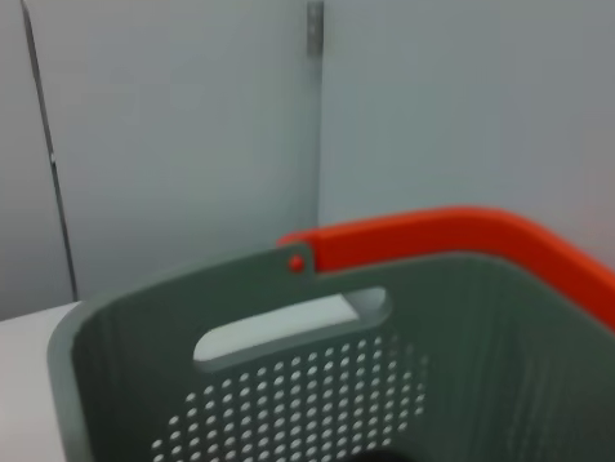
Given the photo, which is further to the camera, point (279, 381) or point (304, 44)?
point (304, 44)

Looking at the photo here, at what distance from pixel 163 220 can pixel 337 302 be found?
0.191 meters

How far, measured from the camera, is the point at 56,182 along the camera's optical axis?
0.696m

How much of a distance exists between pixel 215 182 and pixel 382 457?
37.1 cm

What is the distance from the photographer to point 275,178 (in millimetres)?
755

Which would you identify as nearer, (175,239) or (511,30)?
(511,30)

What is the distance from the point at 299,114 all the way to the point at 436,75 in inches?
8.91

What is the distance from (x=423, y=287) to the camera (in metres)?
0.433

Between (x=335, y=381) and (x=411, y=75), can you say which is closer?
(x=335, y=381)

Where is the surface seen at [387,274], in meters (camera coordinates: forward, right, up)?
(0.422, 0.043, -0.024)

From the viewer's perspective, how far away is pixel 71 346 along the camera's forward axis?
0.324m

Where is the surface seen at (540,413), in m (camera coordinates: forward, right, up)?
(0.432, 0.130, -0.102)

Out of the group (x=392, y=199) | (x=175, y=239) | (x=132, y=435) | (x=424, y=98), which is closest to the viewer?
(x=132, y=435)

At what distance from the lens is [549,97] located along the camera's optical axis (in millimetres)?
426

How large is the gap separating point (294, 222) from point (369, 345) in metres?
0.357

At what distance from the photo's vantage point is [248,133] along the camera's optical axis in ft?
2.384

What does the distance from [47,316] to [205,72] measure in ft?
0.796

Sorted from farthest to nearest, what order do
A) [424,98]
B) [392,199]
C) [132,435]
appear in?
1. [392,199]
2. [424,98]
3. [132,435]

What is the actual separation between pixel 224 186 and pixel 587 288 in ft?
1.423

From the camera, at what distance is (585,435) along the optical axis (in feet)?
1.325

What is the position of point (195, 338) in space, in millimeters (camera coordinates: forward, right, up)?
(389, -55, -53)

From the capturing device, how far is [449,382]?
471 mm

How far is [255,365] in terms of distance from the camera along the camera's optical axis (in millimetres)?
418
